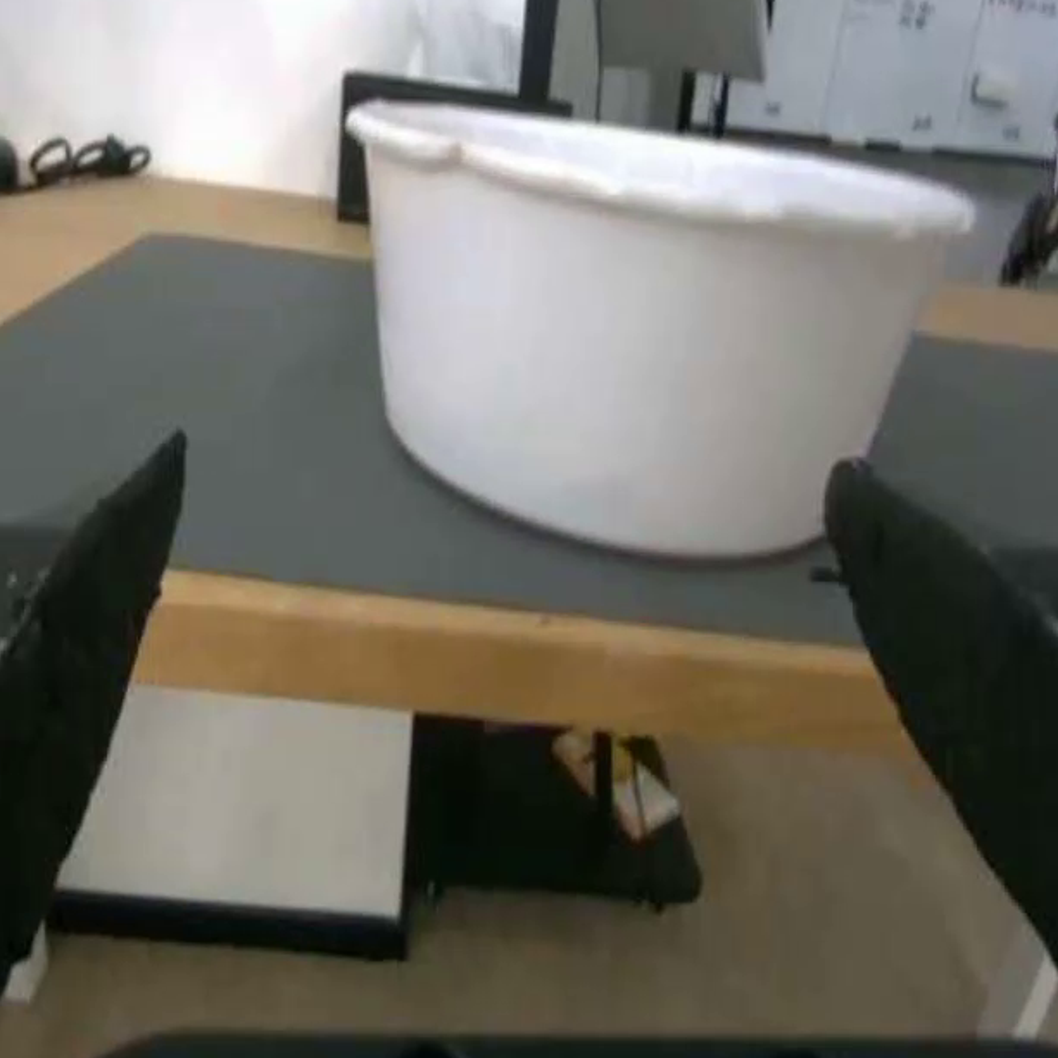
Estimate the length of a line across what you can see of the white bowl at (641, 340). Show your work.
Actual size ≈ 18.4 cm
Endpoints: (378, 305), (893, 375)
Size in the image = √((893 - 378)² + (375 - 305)²) = 520 px
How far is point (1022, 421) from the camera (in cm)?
47.9
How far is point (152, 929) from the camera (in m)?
1.130
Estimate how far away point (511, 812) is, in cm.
129.4
